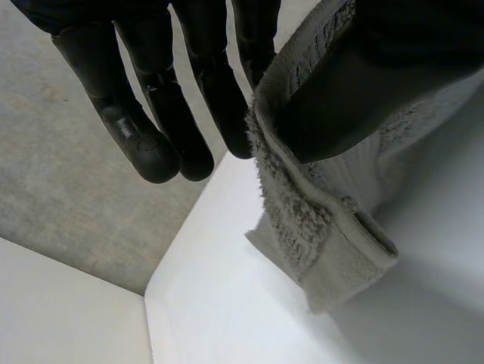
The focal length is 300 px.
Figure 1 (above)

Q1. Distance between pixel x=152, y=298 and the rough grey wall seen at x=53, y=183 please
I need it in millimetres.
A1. 337

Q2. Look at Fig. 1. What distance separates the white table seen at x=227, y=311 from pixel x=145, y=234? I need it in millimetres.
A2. 401

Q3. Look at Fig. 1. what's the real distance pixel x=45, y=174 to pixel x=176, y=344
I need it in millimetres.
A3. 459

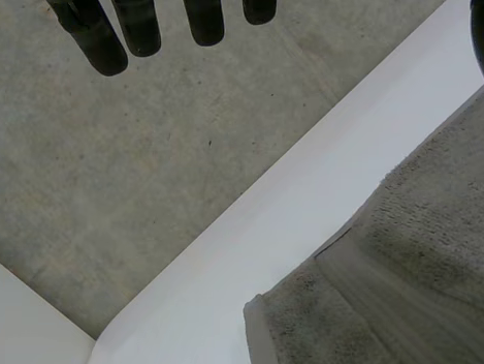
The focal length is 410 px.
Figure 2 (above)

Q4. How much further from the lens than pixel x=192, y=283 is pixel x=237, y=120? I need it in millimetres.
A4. 131

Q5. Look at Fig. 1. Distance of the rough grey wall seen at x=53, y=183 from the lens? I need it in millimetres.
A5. 650

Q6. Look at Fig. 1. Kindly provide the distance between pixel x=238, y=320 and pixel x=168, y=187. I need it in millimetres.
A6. 439

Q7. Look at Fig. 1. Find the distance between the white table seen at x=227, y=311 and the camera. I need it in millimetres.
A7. 405

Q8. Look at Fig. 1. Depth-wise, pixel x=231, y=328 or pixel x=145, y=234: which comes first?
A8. pixel x=231, y=328

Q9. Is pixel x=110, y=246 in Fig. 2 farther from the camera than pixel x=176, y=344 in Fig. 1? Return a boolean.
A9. True

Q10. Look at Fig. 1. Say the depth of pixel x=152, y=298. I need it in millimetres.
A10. 664

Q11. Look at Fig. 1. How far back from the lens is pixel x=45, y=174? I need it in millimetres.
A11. 643

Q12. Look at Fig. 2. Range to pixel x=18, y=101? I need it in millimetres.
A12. 614

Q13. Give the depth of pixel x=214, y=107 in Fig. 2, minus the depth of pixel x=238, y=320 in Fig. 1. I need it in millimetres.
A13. 280

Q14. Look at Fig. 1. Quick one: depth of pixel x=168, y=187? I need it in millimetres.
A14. 744

